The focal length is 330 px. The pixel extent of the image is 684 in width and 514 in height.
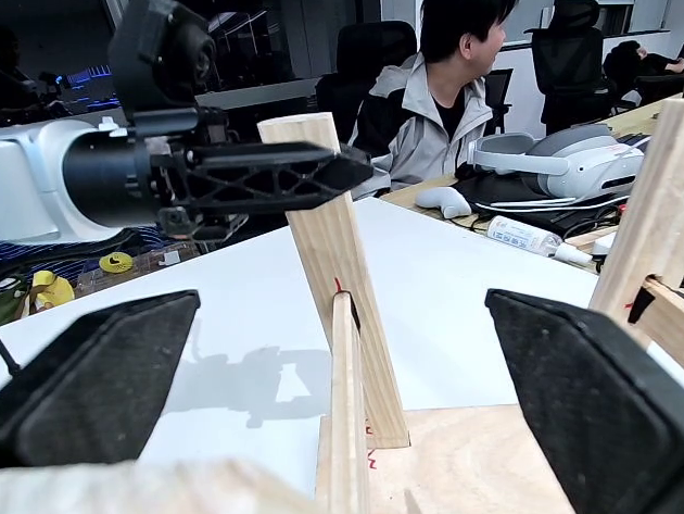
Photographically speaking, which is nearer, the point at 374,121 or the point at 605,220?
the point at 605,220

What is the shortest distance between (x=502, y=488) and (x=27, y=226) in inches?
12.19

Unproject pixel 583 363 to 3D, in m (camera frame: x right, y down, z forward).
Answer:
(0.043, 0.019, 0.058)

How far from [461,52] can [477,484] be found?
0.96 metres

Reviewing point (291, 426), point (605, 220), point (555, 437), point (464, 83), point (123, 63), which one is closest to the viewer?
point (555, 437)

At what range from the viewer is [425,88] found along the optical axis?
0.92 meters

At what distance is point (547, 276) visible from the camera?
0.43 m

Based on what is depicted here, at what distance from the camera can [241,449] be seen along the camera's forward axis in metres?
0.27

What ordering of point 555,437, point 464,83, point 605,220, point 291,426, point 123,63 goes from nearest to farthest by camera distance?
point 555,437 → point 123,63 → point 291,426 → point 605,220 → point 464,83

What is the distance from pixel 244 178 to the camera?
14.3 cm

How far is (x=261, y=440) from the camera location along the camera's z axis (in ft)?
0.89

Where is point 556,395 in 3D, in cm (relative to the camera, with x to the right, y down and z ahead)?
(4.3, 2.7, 6.4)

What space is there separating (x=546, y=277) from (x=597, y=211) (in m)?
0.21

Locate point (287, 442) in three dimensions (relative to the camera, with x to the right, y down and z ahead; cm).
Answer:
(-4.6, 15.5, 26.7)

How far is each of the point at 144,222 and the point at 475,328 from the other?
0.33 m

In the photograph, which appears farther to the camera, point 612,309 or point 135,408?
point 612,309

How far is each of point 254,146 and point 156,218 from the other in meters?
0.06

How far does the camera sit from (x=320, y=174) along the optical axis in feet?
0.47

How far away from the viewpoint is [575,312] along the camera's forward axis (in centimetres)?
6.6

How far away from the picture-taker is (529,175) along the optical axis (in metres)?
0.59

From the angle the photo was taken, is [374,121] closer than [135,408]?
No

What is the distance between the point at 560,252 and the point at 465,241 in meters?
0.13

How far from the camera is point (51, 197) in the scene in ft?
0.52
